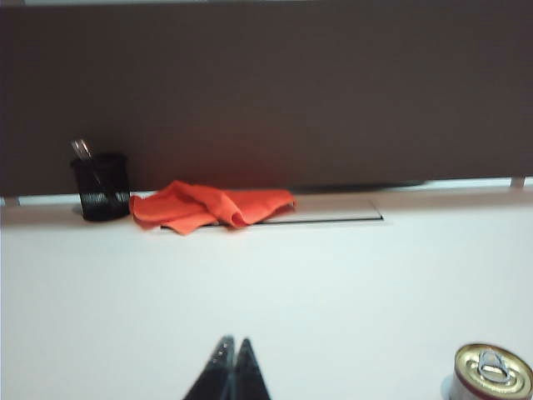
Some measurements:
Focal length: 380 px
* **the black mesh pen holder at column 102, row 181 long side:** 0.118 m
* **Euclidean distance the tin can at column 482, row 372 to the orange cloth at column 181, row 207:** 0.527 m
